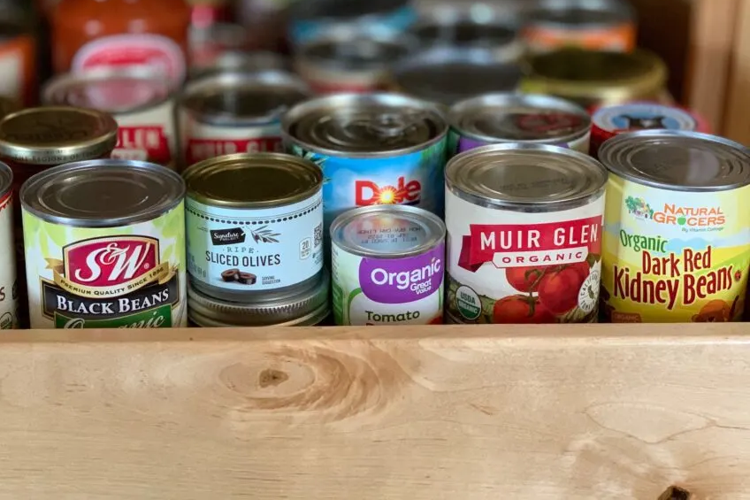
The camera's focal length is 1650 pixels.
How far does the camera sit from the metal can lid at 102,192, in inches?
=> 30.5
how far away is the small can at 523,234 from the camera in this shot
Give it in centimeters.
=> 74.7
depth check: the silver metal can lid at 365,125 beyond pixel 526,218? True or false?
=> True
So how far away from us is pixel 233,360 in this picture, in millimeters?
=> 722
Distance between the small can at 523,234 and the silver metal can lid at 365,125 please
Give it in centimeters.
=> 14.6
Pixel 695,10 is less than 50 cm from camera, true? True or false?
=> False
